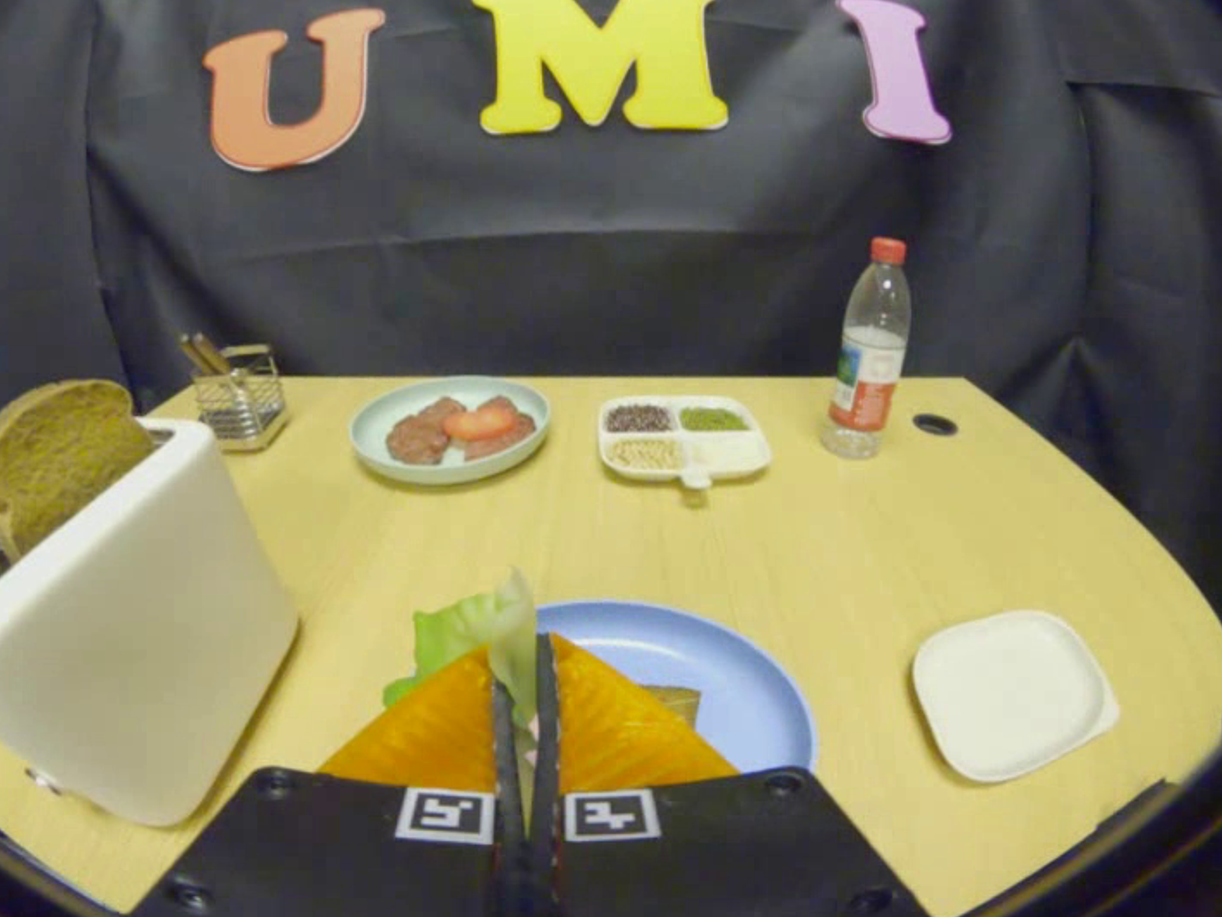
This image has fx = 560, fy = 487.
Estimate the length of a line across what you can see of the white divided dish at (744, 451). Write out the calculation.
Real span ≈ 16.3 cm
Edge pixels: (598, 442), (767, 442)
Span in pixels = 767 - 598 = 169 px
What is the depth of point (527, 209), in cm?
73.9
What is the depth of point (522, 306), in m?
0.79
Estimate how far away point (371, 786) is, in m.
0.06
